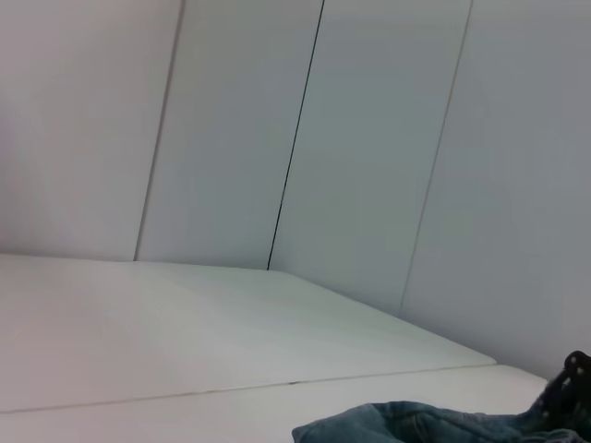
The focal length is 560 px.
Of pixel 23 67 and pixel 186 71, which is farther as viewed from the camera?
pixel 186 71

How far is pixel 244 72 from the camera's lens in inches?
47.13

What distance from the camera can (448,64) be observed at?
3.677 ft

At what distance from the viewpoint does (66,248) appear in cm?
103.6

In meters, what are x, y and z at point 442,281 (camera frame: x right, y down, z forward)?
(0.297, 0.109, 1.092)

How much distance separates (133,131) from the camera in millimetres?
1070

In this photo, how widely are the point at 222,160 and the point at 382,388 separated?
2.236 ft

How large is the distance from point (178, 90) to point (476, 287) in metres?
0.681

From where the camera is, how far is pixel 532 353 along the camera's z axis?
3.132 ft

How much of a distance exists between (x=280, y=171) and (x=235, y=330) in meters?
0.607

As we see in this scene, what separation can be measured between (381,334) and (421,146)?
1.355 feet

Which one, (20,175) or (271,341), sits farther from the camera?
(20,175)

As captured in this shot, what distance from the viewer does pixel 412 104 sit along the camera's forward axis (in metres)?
1.168

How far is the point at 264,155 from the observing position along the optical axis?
1287 millimetres

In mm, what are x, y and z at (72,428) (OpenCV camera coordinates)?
(-165, 156, 434)

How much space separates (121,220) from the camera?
1095 millimetres

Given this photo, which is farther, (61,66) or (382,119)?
(382,119)

